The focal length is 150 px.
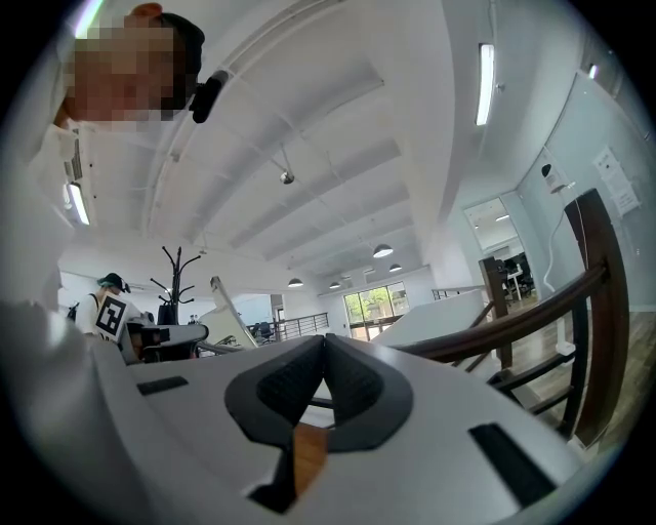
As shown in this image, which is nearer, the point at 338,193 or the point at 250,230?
the point at 338,193

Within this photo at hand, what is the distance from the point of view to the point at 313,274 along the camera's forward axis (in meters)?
7.31

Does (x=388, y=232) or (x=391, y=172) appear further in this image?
(x=388, y=232)

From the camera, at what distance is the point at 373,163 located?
2.86m

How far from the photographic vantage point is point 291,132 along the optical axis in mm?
2024

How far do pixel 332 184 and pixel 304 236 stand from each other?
7.469 feet

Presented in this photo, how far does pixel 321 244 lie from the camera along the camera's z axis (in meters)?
5.68

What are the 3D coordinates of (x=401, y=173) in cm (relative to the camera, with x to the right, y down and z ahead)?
(173.4, -202.9, 315.2)

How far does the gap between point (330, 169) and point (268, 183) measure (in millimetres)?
1339

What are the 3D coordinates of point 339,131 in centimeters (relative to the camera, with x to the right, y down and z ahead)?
(21.5, -216.7, 216.7)

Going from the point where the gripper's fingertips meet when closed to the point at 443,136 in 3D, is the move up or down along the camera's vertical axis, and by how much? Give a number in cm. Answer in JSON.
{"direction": "up", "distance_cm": 118.6}

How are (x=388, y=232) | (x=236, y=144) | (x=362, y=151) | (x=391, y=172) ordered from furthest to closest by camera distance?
(x=388, y=232)
(x=391, y=172)
(x=362, y=151)
(x=236, y=144)

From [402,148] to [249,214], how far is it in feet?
12.69

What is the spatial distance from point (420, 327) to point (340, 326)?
5.97 metres

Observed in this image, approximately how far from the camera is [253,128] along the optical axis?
1.81 m

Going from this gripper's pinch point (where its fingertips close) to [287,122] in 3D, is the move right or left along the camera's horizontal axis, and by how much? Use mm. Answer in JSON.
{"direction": "left", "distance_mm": 562}

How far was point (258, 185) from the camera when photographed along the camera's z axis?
9.679 feet

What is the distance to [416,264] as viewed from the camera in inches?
248.42

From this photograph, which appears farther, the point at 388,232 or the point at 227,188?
the point at 388,232

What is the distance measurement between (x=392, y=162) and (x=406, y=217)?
7.717 feet

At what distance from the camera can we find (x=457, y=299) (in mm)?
1480

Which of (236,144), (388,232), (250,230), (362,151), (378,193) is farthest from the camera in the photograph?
(388,232)

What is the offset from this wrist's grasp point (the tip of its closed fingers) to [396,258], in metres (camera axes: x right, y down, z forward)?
(3.116, -0.130, 6.533)

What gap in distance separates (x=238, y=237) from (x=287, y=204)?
2194 mm

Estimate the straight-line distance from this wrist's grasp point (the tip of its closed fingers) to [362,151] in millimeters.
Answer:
3374

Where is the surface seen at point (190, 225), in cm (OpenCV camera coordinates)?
(-370.3, -96.3, 335.0)

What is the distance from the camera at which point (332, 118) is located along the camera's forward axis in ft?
5.97
